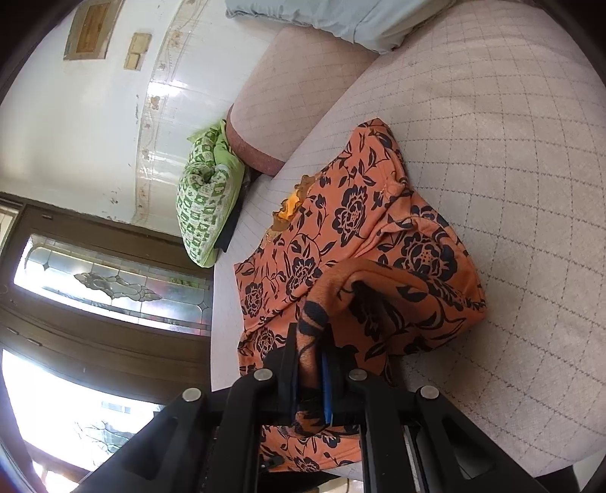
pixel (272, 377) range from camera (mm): 77
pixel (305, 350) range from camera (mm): 94
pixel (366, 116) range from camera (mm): 330
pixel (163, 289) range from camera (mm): 1149
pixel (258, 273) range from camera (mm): 497
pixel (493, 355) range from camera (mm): 123
